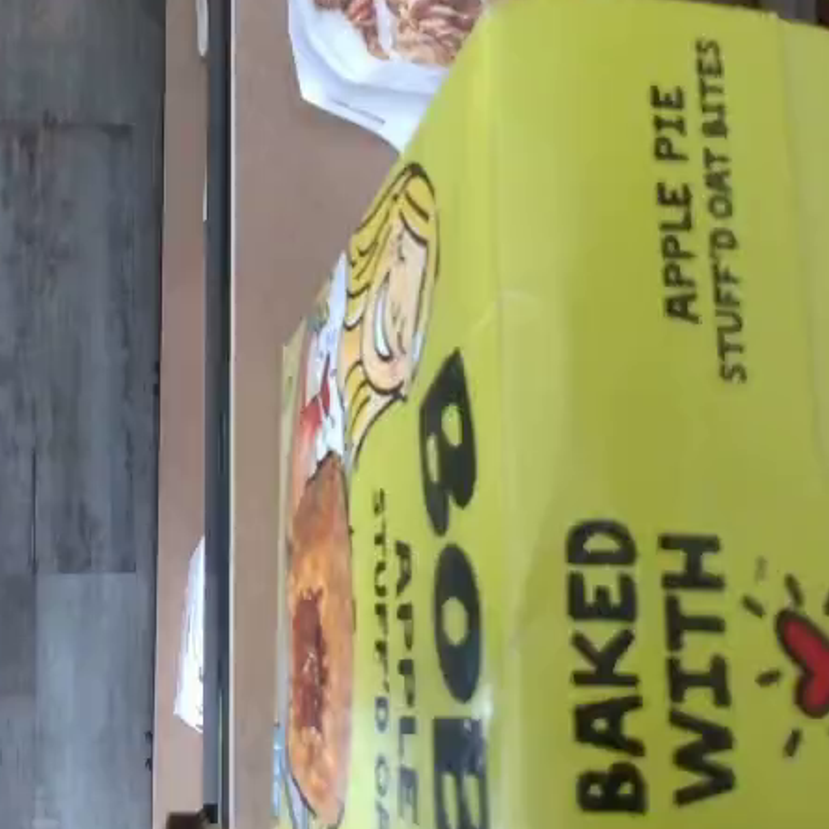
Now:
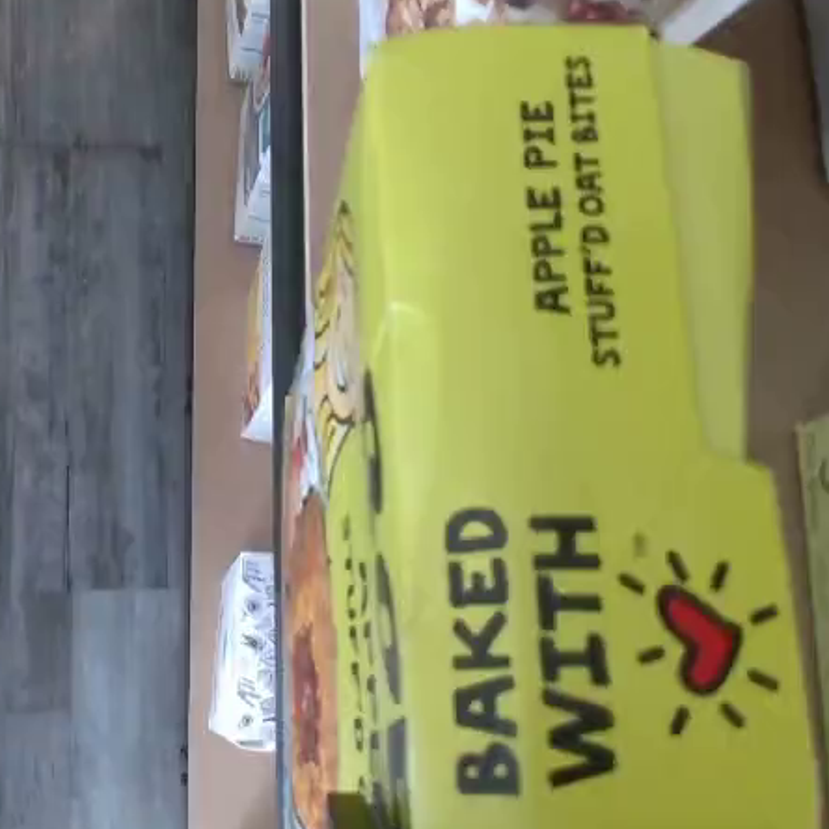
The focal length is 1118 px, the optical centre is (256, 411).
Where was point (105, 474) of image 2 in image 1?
[71, 456]
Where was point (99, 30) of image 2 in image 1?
[67, 6]
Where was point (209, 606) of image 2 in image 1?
[174, 590]
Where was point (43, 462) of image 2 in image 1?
[9, 445]
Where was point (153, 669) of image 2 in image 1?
[120, 654]
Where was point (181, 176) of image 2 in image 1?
[150, 155]
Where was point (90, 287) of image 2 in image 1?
[57, 268]
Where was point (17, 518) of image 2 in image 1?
out of view
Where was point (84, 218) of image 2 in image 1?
[51, 198]
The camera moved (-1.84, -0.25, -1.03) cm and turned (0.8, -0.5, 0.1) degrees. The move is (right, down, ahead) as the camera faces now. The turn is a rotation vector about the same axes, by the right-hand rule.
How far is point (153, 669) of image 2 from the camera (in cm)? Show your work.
Same point in image 1: (120, 654)
Lens distortion: small
Corrected for the turn = (120, 654) rotated by (-0.8, 0.5, -0.1) degrees = (130, 670)
Shift in x = 130 - 153 = -23 px
Pixels from centre = 130 - 256 = -126 px
Depth = (focal length * move right - pixels from centre * move ahead) / shift = (1118 * (-1.84) - (-126) * (-1.03)) / (-23) = (-2057.12 - 129.78) / (-23) = -2186.9 / (-23) = 95.1 cm
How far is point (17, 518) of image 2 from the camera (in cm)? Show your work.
Same point in image 1: out of view, so can't triangulate
Depth: about 97.8 cm
